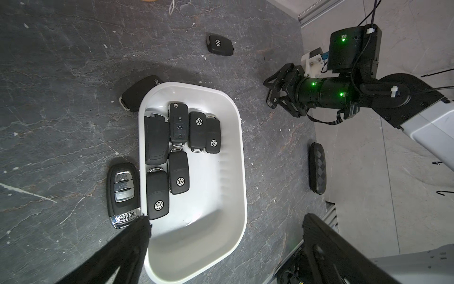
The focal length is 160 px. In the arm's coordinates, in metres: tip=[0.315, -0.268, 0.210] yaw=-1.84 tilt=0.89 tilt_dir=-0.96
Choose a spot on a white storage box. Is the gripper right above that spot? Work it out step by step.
White storage box: at (242, 172)
Going straight down, the gripper lands at: (151, 190)
Gap right in the picture: about 0.136 m
Gap up in the picture: about 0.021 m
Picture right, in the arm's axes = (cos(yaw), sin(yaw)) = (cos(-1.84), sin(-1.84)) = (-0.266, -0.964)
Picture up, in the arm's axes = (-sin(yaw), cos(yaw)) = (0.964, -0.266)
Move = gap right * picture right + gap up * picture up = 0.136 * (-0.266, -0.964) + 0.021 * (0.964, -0.266) = (-0.016, -0.137) m
Goal = tip + move = (0.315, -0.268) + (-0.016, -0.137) = (0.299, -0.405) m
Distance to move = sqrt((-0.016)^2 + (-0.137)^2) = 0.138 m
Lined up (within 0.02 m)? 0.138 >= 0.02, so no
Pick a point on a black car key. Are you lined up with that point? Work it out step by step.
Black car key: at (274, 100)
Going straight down, the gripper lands at: (151, 190)
Gap right in the picture: about 0.304 m
Gap up in the picture: about 0.201 m
Picture right, in the arm's axes = (cos(yaw), sin(yaw)) = (cos(-1.84), sin(-1.84)) = (-0.266, -0.964)
Picture up, in the arm's axes = (-sin(yaw), cos(yaw)) = (0.964, -0.266)
Move = gap right * picture right + gap up * picture up = 0.304 * (-0.266, -0.964) + 0.201 * (0.964, -0.266) = (0.113, -0.347) m
Goal = tip + move = (0.315, -0.268) + (0.113, -0.347) = (0.428, -0.615) m
Distance to move = sqrt(0.113^2 + (-0.347)^2) = 0.365 m
Lined up (within 0.02 m)? 0.365 >= 0.02, so no
